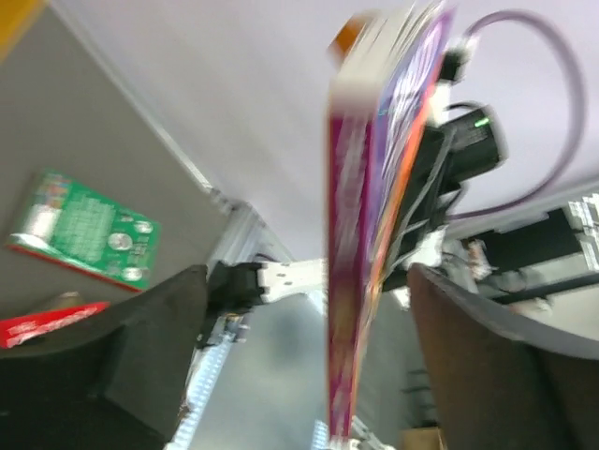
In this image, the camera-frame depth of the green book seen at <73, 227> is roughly 0.543 m.
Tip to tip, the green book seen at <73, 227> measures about 0.204 m.
